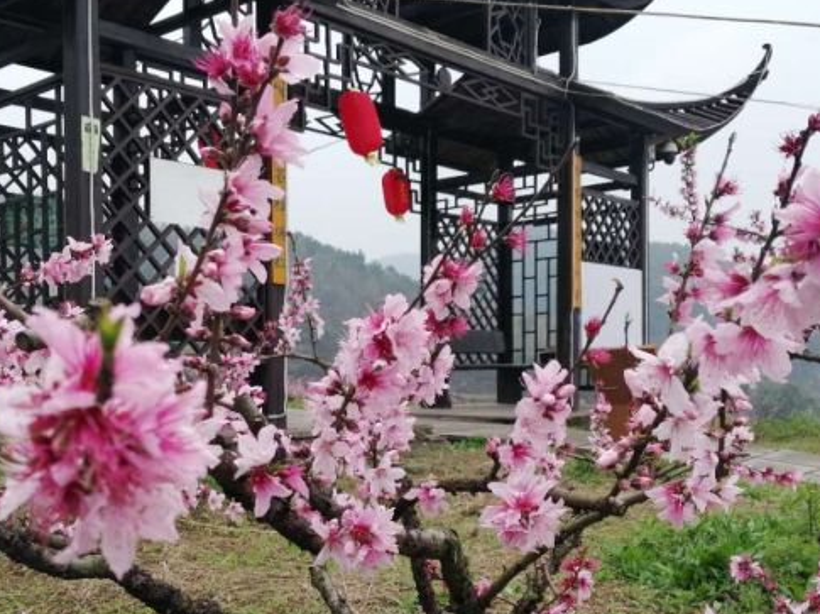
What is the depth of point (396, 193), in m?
2.764
